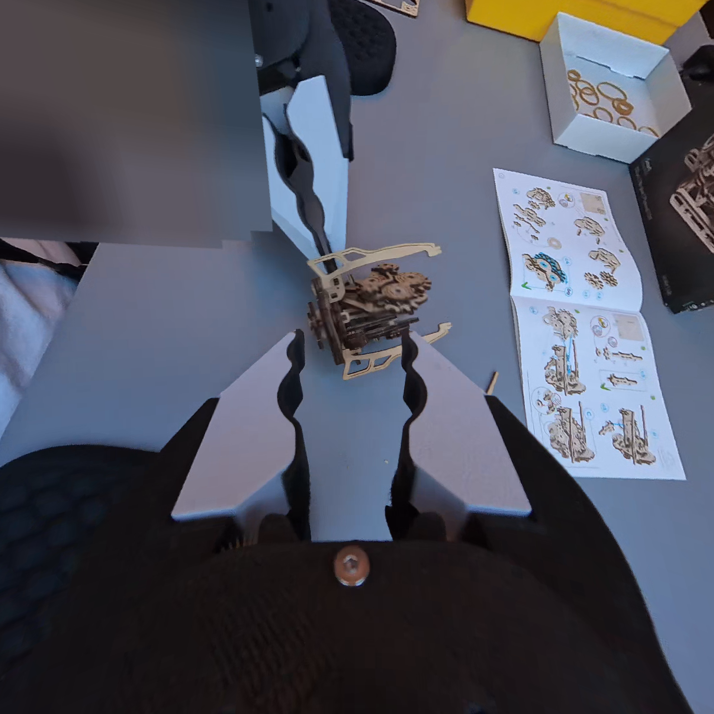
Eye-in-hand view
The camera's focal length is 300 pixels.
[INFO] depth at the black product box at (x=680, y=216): 11.9 inches
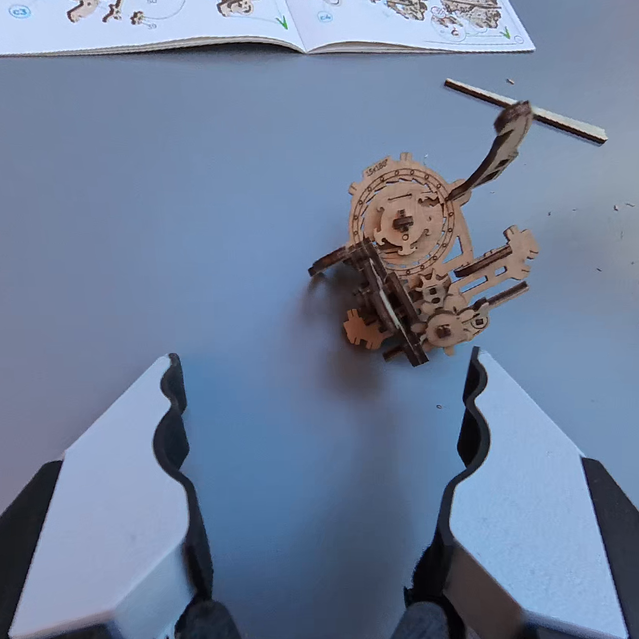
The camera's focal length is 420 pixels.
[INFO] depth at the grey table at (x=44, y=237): 6.4 inches
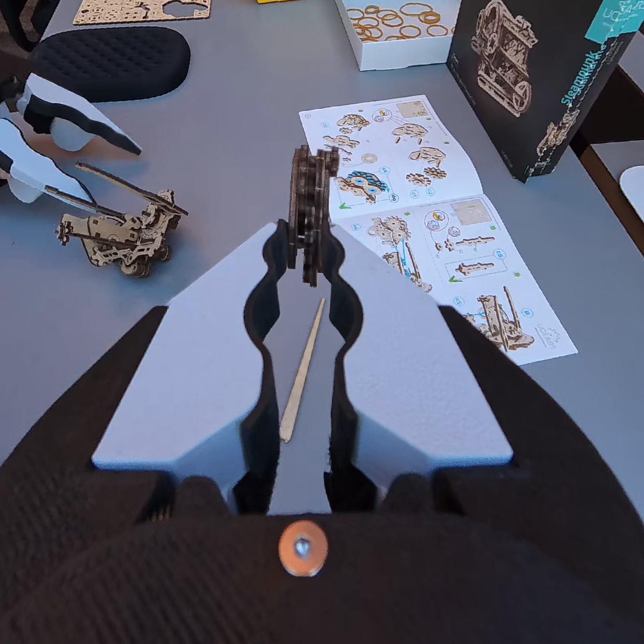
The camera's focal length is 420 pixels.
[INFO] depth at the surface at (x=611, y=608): 2.2 inches
